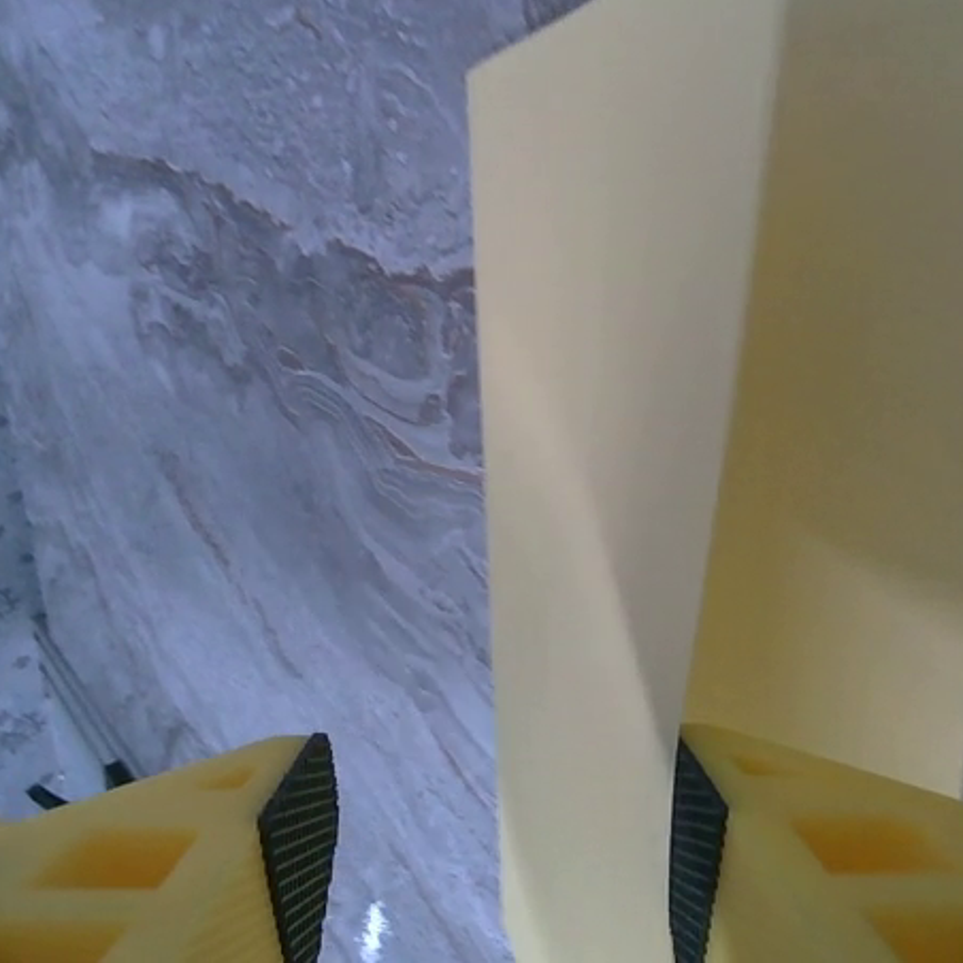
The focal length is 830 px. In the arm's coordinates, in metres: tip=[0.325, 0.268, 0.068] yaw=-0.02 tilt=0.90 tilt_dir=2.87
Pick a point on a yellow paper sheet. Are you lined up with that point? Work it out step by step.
Yellow paper sheet: pixel (857, 503)
Where the gripper would land, going straight down: (770, 624)
Gap right in the picture: about 0.012 m
Gap up in the picture: about 0.022 m
Picture right, in the arm's axes = (cos(yaw), sin(yaw)) = (cos(-0.02), sin(-0.02)) = (1.000, -0.020)
Picture up, in the arm's axes = (-sin(yaw), cos(yaw)) = (0.020, 1.000)
Move = gap right * picture right + gap up * picture up = 0.012 * (1.000, -0.020) + 0.022 * (0.020, 1.000) = (0.012, 0.022) m
Goal = tip + move = (0.325, 0.268) + (0.012, 0.022) = (0.337, 0.290) m
Length of the move = sqrt(0.012^2 + 0.022^2) = 0.025 m
Lined up (within 0.02 m)? 0.025 >= 0.02, so no
